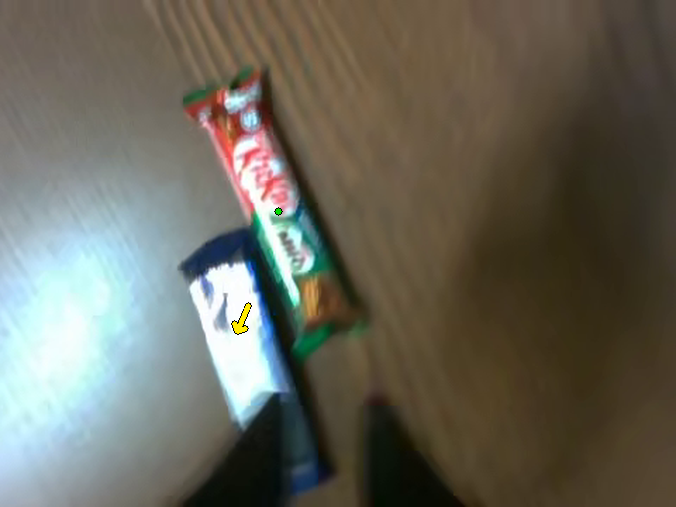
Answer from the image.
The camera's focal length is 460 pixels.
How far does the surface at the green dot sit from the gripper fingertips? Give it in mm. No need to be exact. 140
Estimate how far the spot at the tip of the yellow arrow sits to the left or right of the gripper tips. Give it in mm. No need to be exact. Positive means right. -43
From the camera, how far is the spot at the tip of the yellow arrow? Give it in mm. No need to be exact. 233
